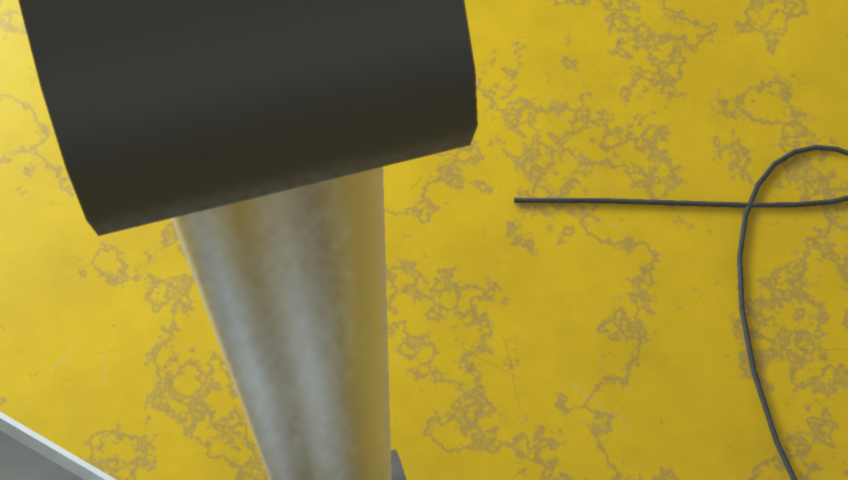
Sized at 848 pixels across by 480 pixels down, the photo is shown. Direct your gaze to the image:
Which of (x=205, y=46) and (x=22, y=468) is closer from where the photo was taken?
(x=205, y=46)

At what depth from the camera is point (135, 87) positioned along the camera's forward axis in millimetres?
251

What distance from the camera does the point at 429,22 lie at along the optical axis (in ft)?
0.843

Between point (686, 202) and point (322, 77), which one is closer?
point (322, 77)

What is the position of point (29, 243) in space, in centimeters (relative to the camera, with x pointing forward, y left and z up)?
(97.6, 25.0, -0.2)

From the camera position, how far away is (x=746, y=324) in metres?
0.951

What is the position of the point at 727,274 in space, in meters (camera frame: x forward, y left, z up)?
(0.968, -0.190, -0.022)

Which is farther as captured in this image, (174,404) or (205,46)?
(174,404)

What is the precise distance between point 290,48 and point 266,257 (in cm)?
8.5

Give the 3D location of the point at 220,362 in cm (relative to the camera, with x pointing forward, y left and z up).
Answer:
(94.5, 12.5, -7.5)

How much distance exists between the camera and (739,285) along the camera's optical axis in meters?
0.962

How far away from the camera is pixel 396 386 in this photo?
93.9cm

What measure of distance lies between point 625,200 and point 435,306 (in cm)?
14.1

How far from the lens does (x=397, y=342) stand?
0.950m

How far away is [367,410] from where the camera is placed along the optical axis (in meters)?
0.483

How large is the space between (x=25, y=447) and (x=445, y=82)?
0.716 m

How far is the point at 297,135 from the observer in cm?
26.4

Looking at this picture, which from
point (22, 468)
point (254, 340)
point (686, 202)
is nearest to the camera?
point (254, 340)

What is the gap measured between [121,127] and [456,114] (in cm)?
5.8

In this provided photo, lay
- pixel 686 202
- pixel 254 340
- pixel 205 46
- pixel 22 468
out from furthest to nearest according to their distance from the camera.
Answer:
pixel 686 202, pixel 22 468, pixel 254 340, pixel 205 46

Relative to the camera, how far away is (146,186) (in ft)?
0.866

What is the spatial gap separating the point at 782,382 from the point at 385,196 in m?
0.273
